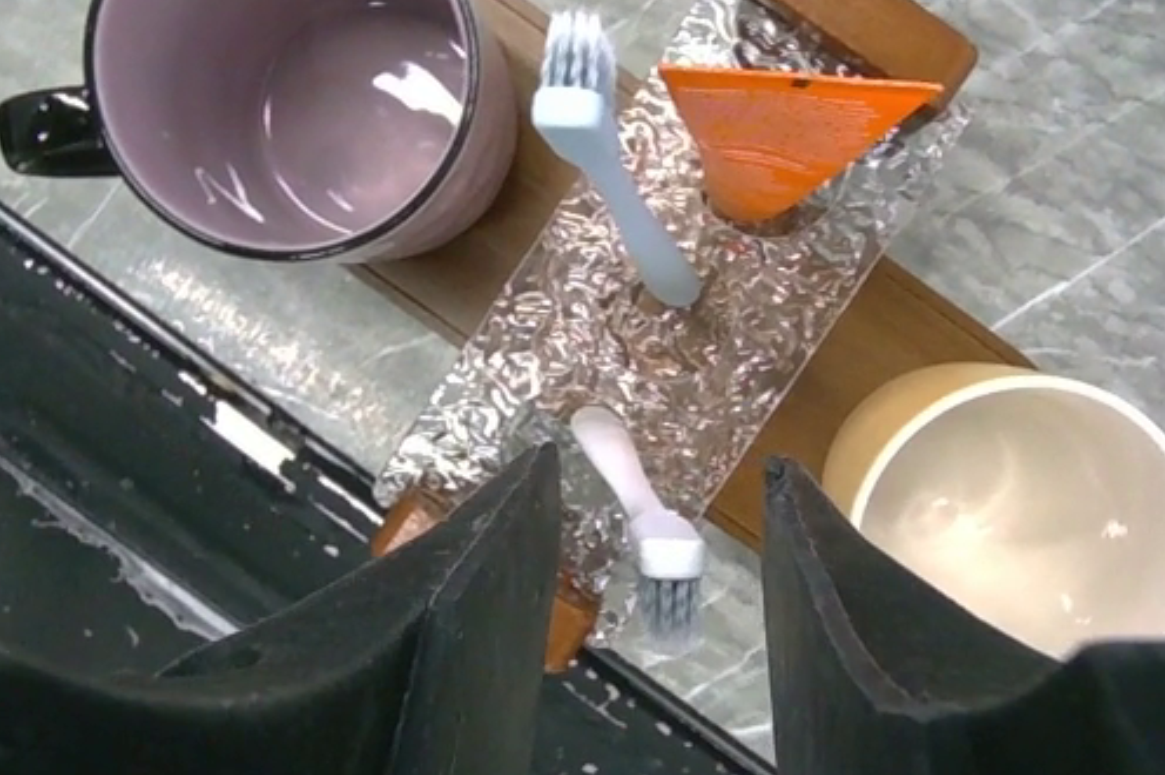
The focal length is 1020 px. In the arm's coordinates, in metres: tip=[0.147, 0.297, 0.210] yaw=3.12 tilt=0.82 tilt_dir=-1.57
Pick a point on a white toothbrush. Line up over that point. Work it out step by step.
White toothbrush: at (576, 69)
Spot straight below the gripper: (689, 396)
Error right in the picture: about -0.009 m
Error up in the picture: about 0.057 m
Picture right, in the arm's axes = (cos(yaw), sin(yaw)) = (cos(3.12), sin(3.12)) = (-1.000, 0.022)
Picture up, in the arm's axes = (-sin(yaw), cos(yaw)) = (-0.022, -1.000)
Move = error right * picture right + error up * picture up = -0.009 * (-1.000, 0.022) + 0.057 * (-0.022, -1.000) = (0.008, -0.057) m
Target = tip + move = (0.147, 0.297) + (0.008, -0.057) = (0.155, 0.240) m
Distance to move = sqrt(0.008^2 + (-0.057)^2) = 0.058 m
Lined up before the move (within 0.02 m)? 0.058 >= 0.02, so no
